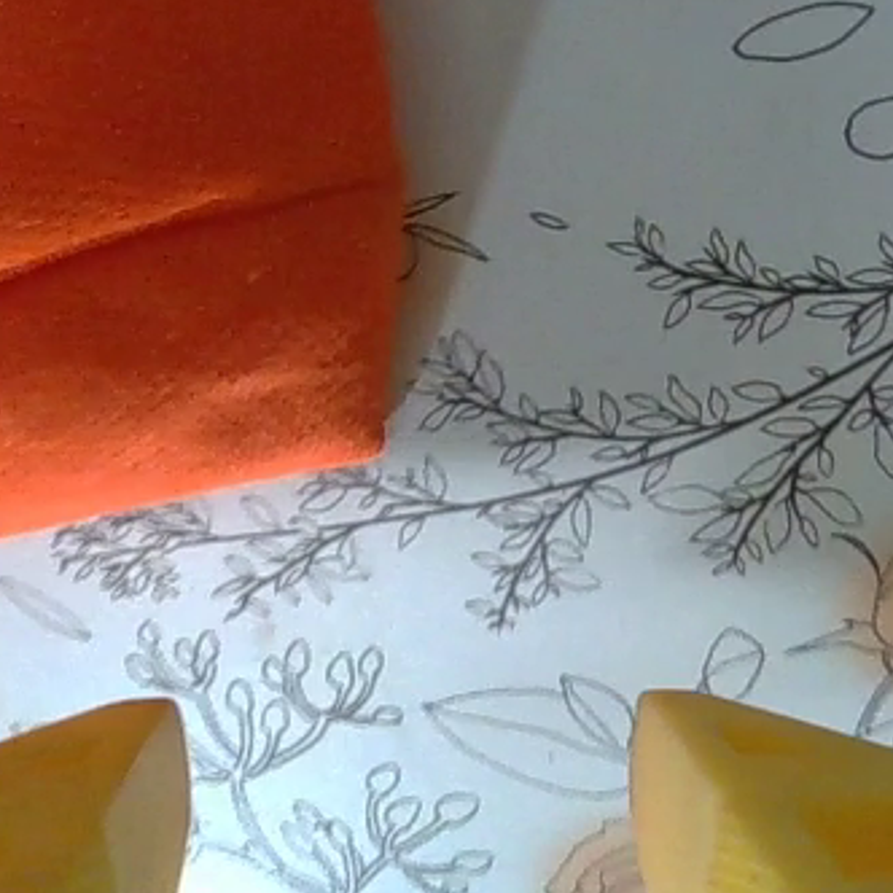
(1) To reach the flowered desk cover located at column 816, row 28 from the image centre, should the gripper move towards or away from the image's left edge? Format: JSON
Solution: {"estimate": "away from"}
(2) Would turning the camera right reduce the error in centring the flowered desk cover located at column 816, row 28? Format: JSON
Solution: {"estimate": "yes"}
